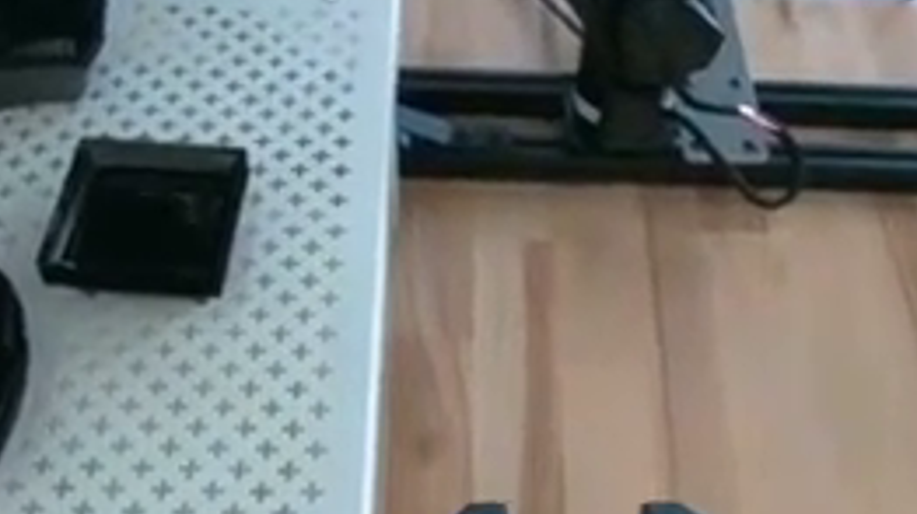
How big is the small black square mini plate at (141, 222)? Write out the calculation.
Physical size ~ 6.5 cm
Opposite edges: (54, 210), (235, 224)
Size in the image = sqrt((235 - 54)**2 + (224 - 210)**2) = 182 px
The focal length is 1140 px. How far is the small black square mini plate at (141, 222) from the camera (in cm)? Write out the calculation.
Depth = focal length * physical size / size in the image = 1140 * 6.5 / 182 = 40.7 cm
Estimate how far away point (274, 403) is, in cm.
38.9
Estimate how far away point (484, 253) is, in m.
0.637
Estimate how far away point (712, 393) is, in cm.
58.9
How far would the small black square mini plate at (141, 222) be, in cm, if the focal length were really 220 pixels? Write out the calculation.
Depth = focal length * physical size / size in the image = 220 * 6.5 / 182 = 7.9 cm
